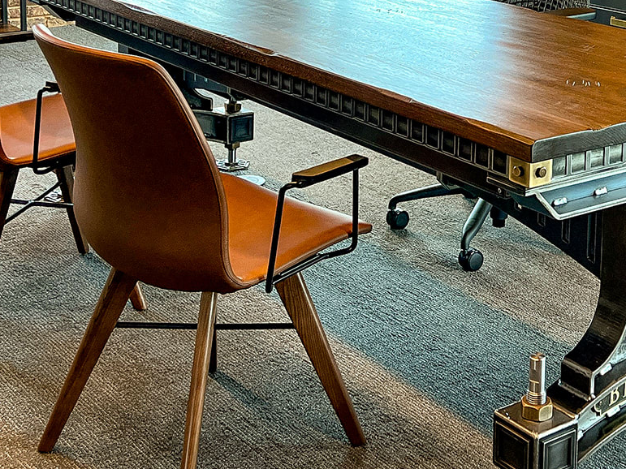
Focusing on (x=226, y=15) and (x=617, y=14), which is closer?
(x=226, y=15)

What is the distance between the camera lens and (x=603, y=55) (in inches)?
119

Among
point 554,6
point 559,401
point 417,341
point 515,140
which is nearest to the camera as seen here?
point 515,140

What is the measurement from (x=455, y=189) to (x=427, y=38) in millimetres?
547

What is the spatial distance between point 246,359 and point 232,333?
18 centimetres

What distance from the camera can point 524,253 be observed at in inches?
161

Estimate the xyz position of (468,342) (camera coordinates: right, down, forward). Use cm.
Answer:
(40, 28, 343)

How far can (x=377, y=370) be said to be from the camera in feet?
10.8

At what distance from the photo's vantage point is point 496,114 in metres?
2.43

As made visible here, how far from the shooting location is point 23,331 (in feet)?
11.6

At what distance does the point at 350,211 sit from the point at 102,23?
1.03 m

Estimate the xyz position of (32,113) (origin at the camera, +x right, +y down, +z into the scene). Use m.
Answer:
(-0.76, -0.33, 3.77)

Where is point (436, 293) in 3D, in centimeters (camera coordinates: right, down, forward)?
(35, 17, 377)

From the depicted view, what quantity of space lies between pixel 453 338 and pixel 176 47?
107 cm

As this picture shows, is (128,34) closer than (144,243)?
No

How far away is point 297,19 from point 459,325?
909 millimetres

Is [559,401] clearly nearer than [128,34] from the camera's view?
Yes

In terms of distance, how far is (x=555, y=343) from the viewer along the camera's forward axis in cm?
340

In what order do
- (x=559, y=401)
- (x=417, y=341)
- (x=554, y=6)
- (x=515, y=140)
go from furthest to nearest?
(x=554, y=6) → (x=417, y=341) → (x=559, y=401) → (x=515, y=140)

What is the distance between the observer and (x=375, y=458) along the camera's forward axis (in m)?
2.85

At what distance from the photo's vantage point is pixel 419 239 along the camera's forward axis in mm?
4223

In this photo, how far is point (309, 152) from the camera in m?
5.26

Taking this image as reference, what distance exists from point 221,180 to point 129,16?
1230 millimetres
